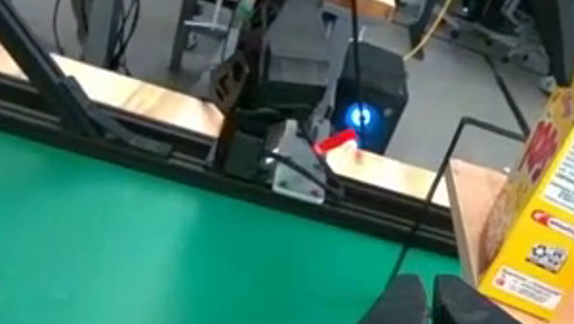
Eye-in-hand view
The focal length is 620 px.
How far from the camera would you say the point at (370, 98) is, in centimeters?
I'd estimate 202.3 cm.
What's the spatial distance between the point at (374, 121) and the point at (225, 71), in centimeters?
It's about 152.4 cm.
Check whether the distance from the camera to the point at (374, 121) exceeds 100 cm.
Yes
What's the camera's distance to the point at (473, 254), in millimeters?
I'd say 347 mm.
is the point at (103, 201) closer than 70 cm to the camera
Yes
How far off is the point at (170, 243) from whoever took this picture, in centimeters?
Estimated at 51.8 cm.
